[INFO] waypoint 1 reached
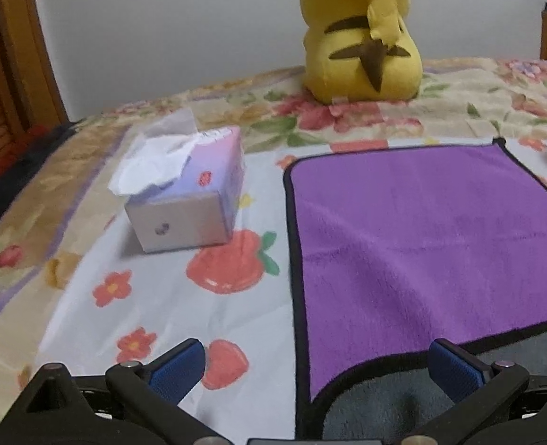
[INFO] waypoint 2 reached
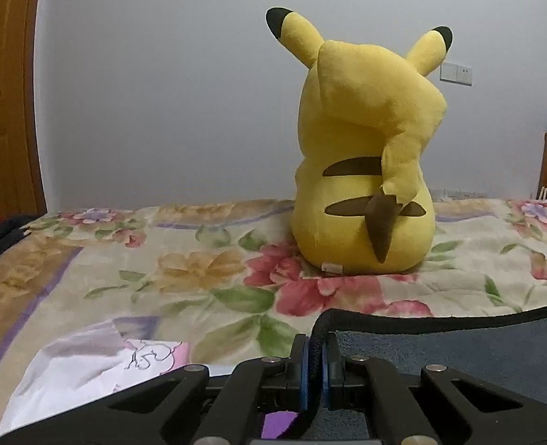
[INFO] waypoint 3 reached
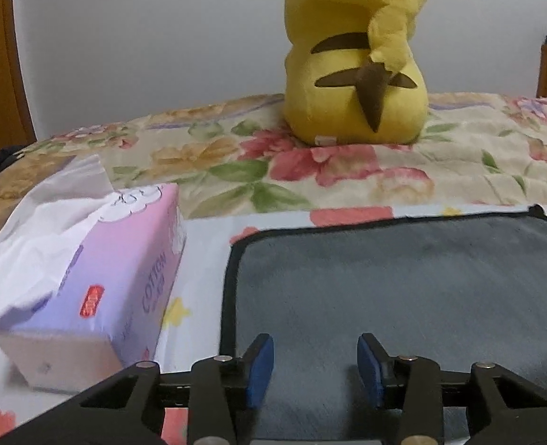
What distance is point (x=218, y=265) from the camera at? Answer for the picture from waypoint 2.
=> It's about 54.9 cm away.
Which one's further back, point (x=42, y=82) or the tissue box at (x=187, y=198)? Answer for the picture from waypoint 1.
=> Point (x=42, y=82) is further.
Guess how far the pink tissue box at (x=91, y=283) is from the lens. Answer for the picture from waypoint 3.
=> Somewhere near 16.2 cm.
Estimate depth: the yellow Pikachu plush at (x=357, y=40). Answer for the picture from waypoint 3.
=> Roughly 44.2 cm.
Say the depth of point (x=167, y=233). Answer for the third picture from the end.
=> 30.4 cm, roughly.
